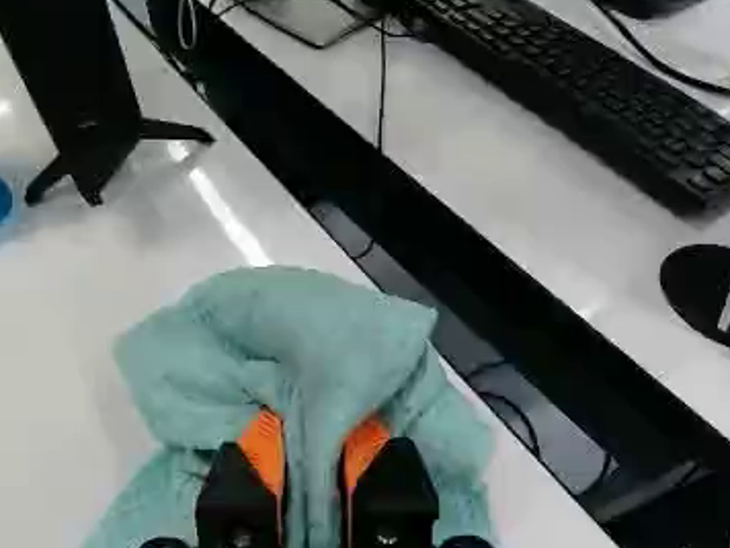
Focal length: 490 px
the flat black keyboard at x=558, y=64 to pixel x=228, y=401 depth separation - 29.8 cm
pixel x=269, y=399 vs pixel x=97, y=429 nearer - Pixel x=269, y=399
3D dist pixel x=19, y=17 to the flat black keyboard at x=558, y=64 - 41.5 cm
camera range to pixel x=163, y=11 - 64.7 cm
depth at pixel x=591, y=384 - 33.3 cm
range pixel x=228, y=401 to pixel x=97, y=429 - 12.8 cm
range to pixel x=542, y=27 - 52.3 cm
